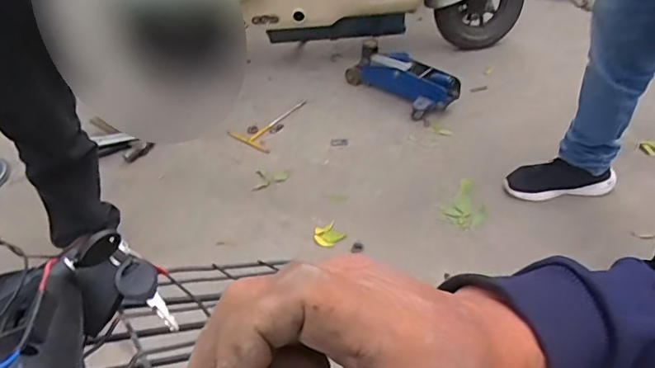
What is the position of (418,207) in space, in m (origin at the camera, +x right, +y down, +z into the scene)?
(0.233, 0.060, 1.232)

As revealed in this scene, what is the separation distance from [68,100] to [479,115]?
1.14m

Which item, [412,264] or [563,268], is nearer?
[563,268]

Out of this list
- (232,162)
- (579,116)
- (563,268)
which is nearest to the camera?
(563,268)

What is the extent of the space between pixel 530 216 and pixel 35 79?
1108mm

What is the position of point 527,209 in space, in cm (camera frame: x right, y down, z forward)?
(51.1, 6.6, 123.2)

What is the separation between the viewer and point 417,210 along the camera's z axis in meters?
1.23

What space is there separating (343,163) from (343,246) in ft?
1.06

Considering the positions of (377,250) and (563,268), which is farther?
(377,250)

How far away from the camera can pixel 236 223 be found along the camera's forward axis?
1.23m

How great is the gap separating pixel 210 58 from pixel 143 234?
2.175 ft

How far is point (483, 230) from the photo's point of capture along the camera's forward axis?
1.20 metres

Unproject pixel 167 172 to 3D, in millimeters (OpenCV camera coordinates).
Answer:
(-464, -32, 1395)

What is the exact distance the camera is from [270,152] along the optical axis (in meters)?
1.42

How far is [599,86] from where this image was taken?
1.06m

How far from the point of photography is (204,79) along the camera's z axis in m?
1.58

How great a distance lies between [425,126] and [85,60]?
1.10 metres

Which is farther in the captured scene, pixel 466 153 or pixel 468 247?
pixel 466 153

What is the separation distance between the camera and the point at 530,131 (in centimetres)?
145.2

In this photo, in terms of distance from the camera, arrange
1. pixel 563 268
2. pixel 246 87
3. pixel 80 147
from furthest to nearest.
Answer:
pixel 246 87, pixel 80 147, pixel 563 268

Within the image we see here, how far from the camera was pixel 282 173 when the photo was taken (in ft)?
4.43

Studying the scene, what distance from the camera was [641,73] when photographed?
3.336 feet

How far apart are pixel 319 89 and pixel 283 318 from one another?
4.953ft
